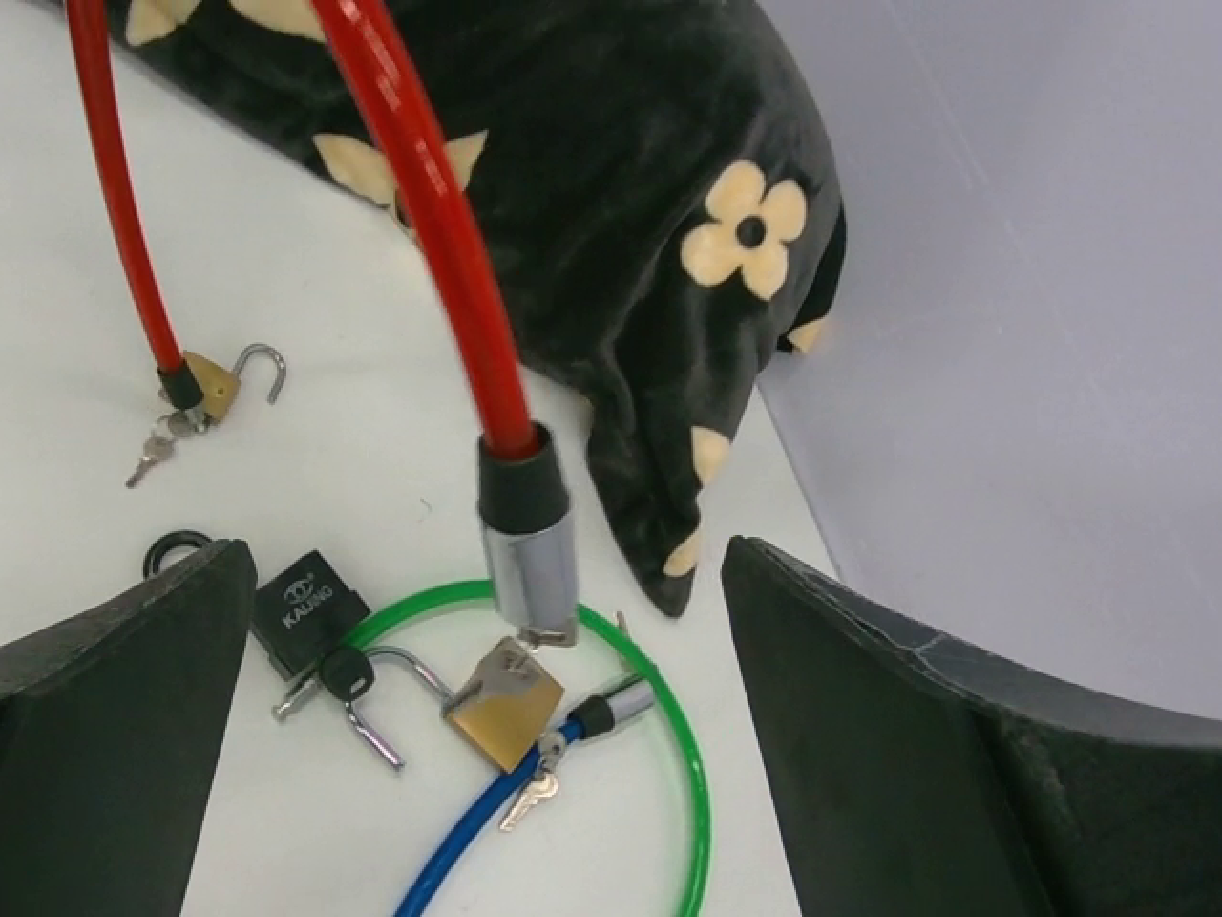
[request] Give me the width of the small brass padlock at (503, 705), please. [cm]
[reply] 5.3cm
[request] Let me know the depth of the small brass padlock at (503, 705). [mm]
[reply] 488mm
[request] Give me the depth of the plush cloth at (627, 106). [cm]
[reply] 51.3cm
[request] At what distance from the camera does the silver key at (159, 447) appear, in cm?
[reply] 45.2cm
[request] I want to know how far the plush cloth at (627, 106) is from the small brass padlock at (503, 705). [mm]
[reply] 375mm
